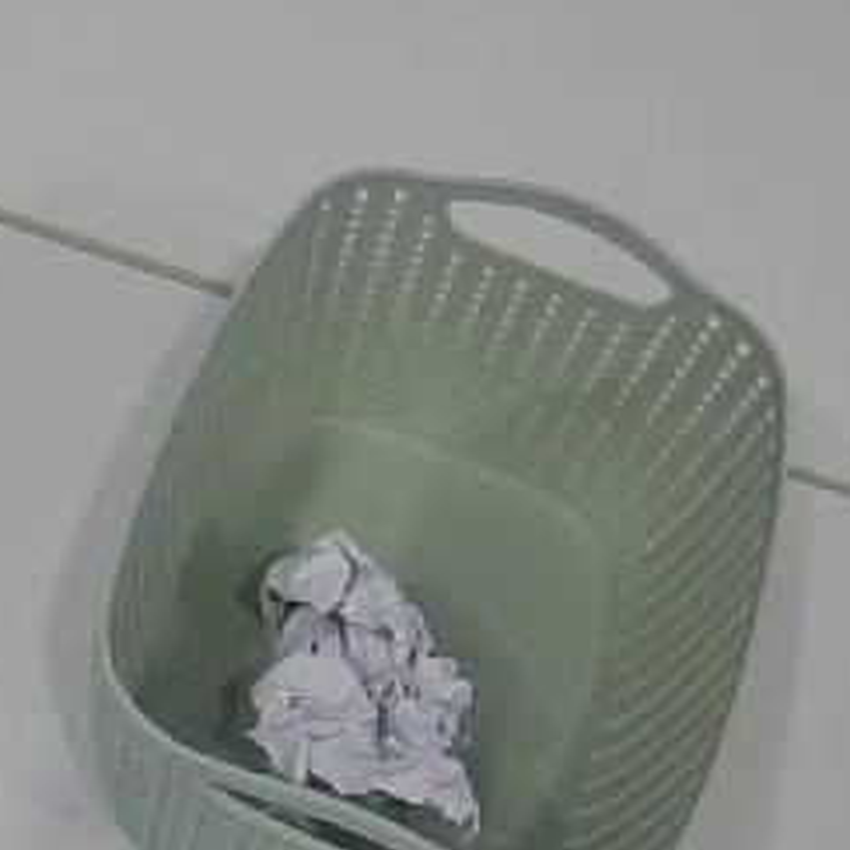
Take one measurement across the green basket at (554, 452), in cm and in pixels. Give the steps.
True size ≈ 15.7 cm
Edge pixels: (157, 465), (736, 676)
Size in pixels = √((736 − 157)² + (676 − 465)²) = 616 px
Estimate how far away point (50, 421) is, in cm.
53.8
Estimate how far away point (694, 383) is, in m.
0.507
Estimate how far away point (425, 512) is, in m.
0.543
